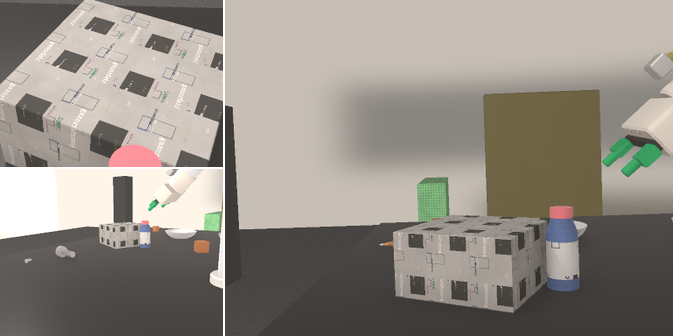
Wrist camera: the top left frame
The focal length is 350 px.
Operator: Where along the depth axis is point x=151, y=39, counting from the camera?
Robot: Approx. 32.2 cm
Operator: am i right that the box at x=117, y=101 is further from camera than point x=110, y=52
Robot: Nope
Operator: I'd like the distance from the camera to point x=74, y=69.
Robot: Approx. 28.4 cm
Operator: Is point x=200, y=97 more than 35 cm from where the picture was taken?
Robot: Nope
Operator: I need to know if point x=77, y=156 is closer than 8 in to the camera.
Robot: Nope
